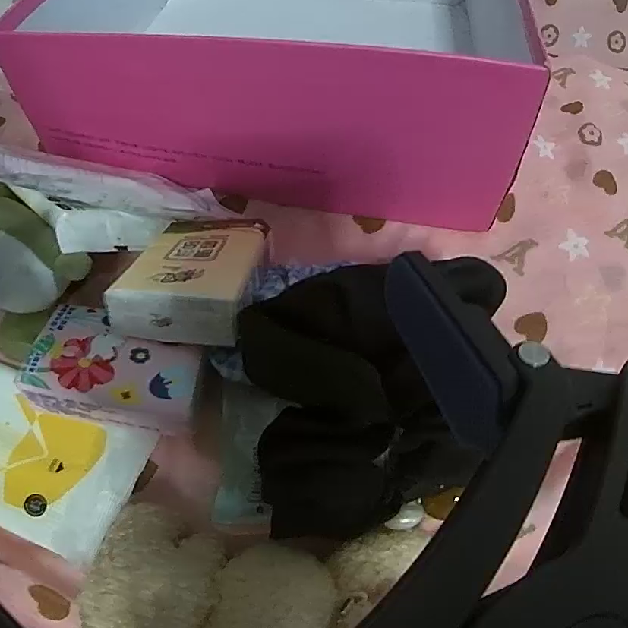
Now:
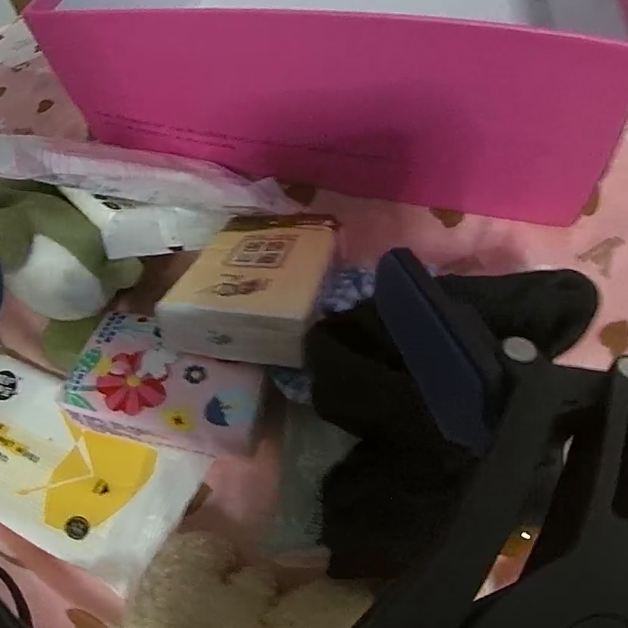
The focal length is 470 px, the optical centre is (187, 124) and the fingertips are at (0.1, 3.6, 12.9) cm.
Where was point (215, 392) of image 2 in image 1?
[158, 370]
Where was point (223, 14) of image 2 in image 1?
[170, 39]
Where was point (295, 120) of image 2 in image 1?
[229, 134]
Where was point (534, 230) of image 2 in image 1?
[450, 235]
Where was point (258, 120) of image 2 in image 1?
[197, 136]
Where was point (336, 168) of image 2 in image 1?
[267, 180]
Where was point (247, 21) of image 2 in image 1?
[187, 42]
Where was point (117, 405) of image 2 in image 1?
[70, 384]
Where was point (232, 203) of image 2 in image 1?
[172, 206]
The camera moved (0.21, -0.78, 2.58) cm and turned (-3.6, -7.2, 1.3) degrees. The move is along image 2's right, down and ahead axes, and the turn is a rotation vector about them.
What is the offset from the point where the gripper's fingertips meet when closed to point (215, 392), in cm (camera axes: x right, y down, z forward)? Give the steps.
Same point in image 1: (158, 370)
Lens distortion: too large to triangulate
Depth by eye: about 14.3 cm
Right of the camera: about 0.9 cm
Down from the camera: about 9.2 cm
Offset = (right, down, depth) - fingertips = (0.9, 9.2, 14.3) - (0.1, 3.6, 12.9) = (0.8, 5.6, 1.4) cm
If I closed now, would that point be between the fingertips? no
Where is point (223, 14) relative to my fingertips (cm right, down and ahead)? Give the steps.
Same point in image 1: (170, 39)
Lens distortion: small
Corrected for the turn = (170, 39) rotated by (3.6, 7.2, -1.3) degrees = (227, 7)
Disparity in y = 7 - 14 = -7 px, too small to triangulate
Depth by eye: about 17.0 cm
Right of the camera = (x - centre x) * depth / focal length = (223 - 187) * 17.0 / 470 = 1.3 cm
Down from the camera = (y - centre y) * depth / focal length = (14 - 124) * 17.0 / 470 = -4.0 cm
Offset = (right, down, depth) - fingertips = (1.3, -4.0, 17.0) - (0.1, 3.6, 12.9) = (1.2, -7.6, 4.1) cm
If I closed now, would that point be between the fingertips? no
